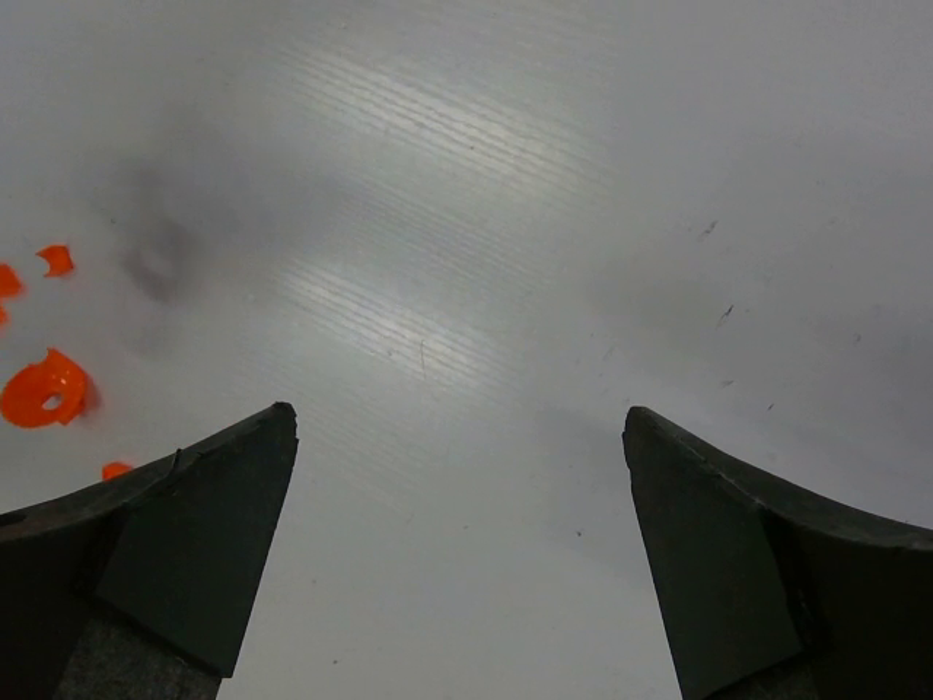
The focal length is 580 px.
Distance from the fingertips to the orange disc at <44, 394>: 35.1cm.
